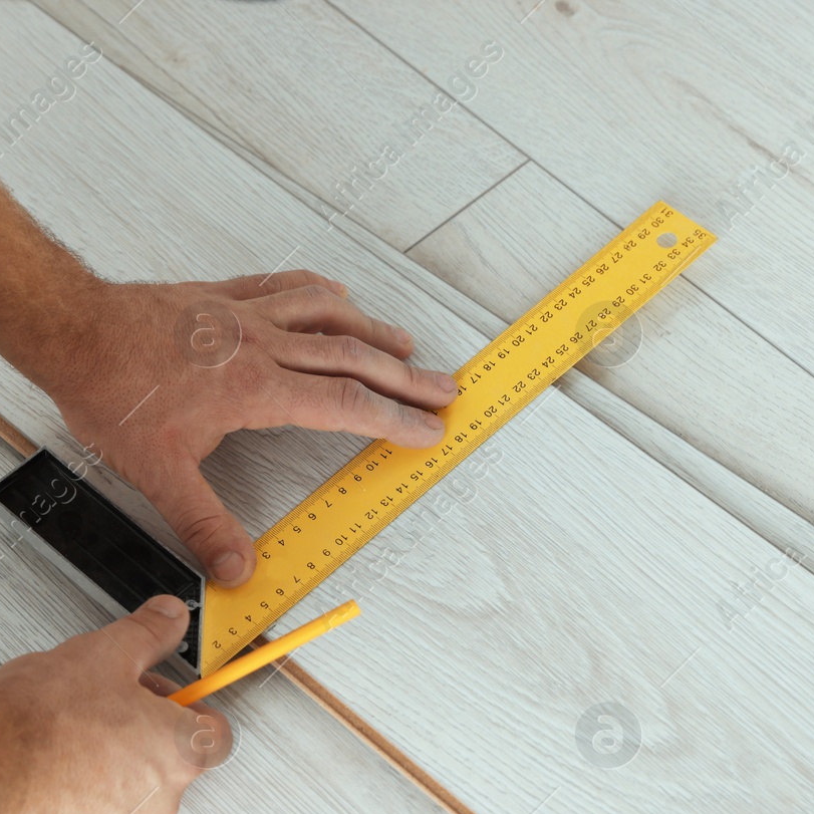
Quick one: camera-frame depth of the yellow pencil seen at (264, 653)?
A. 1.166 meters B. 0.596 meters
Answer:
B
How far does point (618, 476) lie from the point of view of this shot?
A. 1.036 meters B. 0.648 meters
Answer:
B
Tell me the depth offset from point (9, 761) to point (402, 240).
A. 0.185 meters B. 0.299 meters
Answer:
A
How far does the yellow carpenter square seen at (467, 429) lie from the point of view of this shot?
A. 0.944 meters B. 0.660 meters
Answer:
B
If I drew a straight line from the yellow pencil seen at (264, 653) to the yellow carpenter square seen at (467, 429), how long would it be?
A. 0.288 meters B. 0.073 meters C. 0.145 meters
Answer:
C
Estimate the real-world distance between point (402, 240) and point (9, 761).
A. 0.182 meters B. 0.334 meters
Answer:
B
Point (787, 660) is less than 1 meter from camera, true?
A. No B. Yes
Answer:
B
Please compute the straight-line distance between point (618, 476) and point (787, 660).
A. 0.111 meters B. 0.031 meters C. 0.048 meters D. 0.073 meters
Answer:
A
